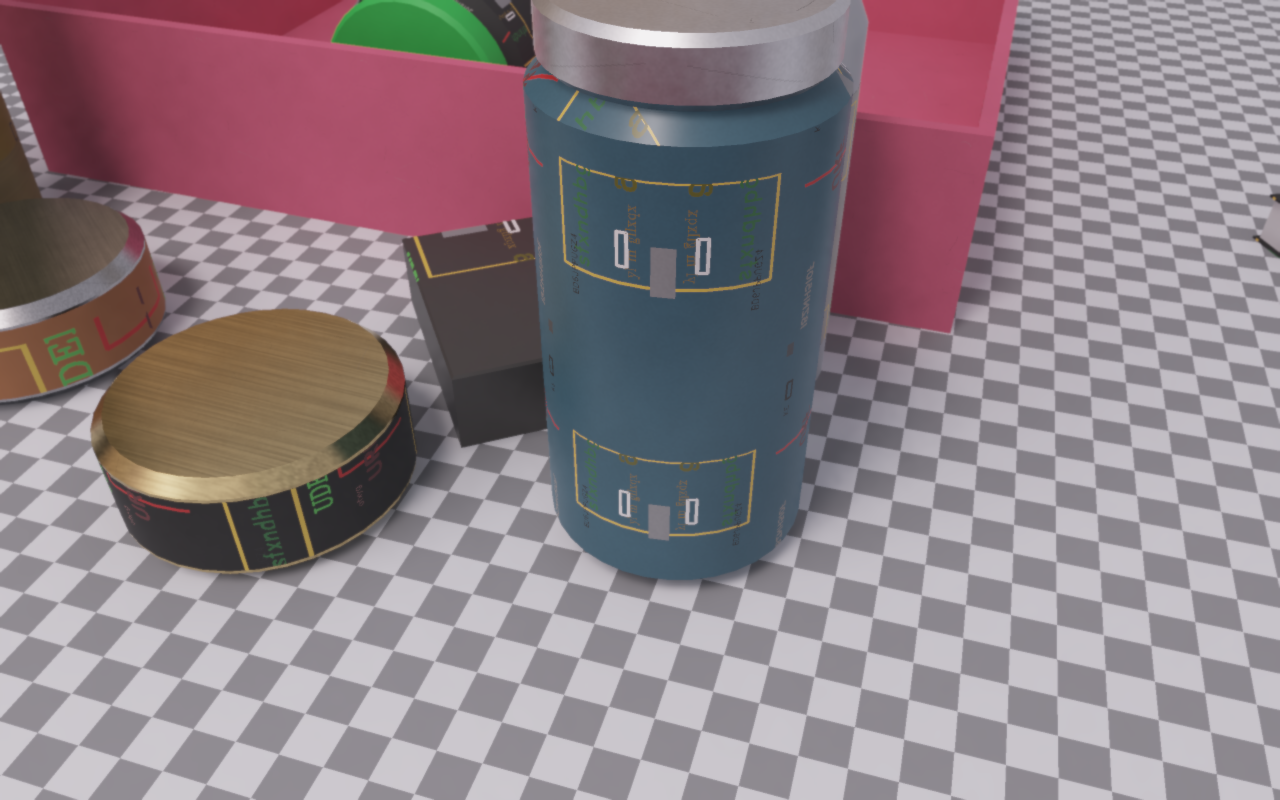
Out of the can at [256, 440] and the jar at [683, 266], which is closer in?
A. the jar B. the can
A. the jar
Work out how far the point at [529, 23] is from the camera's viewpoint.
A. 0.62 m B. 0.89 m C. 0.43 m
C. 0.43 m
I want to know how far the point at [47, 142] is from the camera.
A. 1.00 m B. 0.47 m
B. 0.47 m
